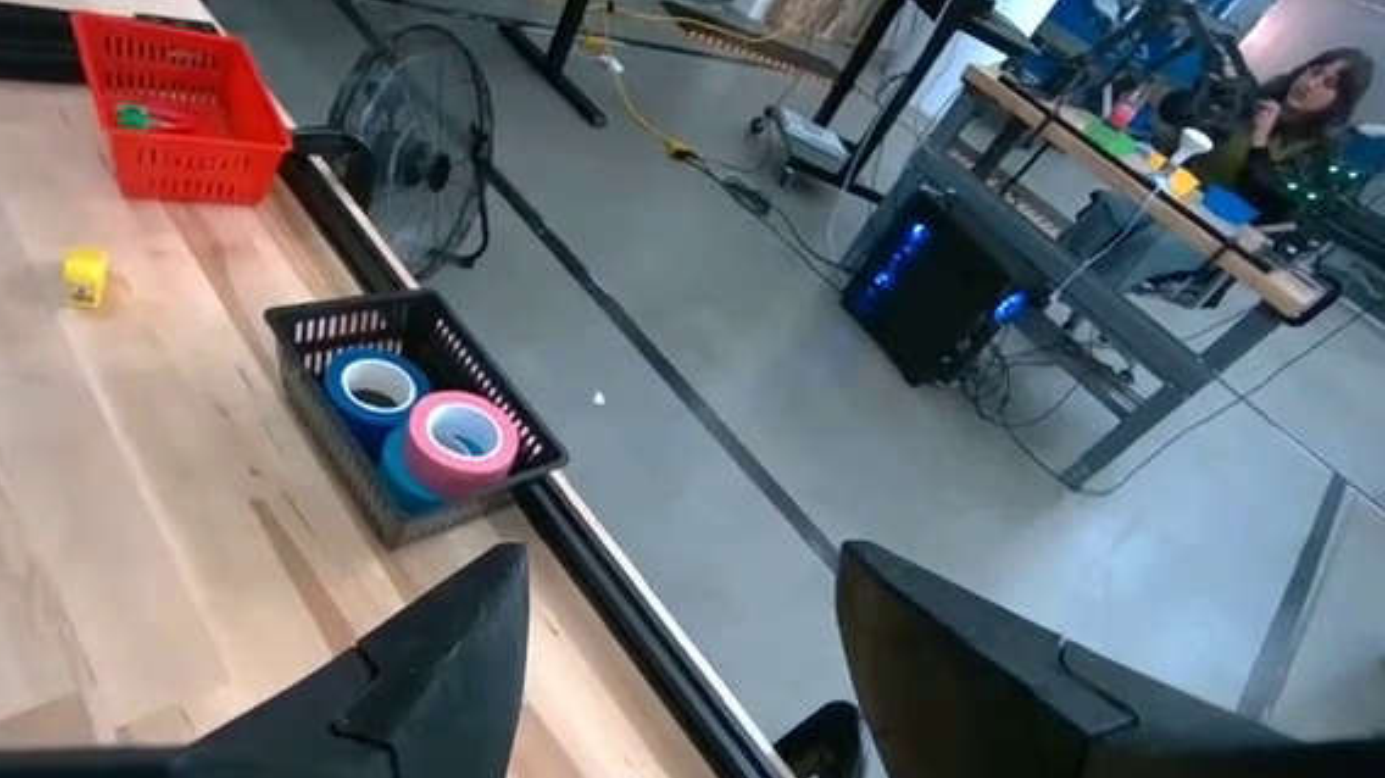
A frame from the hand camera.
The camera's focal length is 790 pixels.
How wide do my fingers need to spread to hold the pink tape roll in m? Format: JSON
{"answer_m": 0.062}
